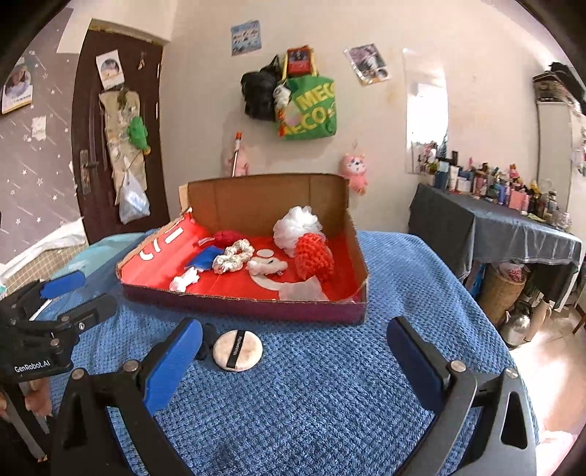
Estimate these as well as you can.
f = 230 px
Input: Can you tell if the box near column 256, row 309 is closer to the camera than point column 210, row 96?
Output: Yes
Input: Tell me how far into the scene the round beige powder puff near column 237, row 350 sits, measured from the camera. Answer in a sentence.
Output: It's 8.3 inches away.
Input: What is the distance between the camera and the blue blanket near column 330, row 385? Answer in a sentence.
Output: I'd estimate 7.2 inches.
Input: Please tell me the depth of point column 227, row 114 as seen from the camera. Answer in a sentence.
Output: It's 47.5 inches away.
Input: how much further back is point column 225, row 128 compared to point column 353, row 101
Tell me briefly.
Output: Close to 7.2 inches.
